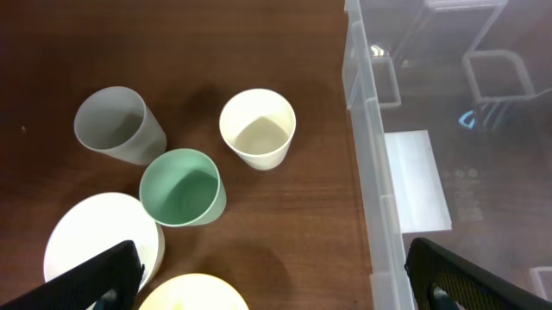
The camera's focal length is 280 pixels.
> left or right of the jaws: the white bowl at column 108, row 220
Left.
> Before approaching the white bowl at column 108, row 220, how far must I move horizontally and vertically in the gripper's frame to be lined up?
199mm left and 140mm down.
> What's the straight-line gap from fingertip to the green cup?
271mm.
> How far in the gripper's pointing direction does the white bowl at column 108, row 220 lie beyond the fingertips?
190mm.
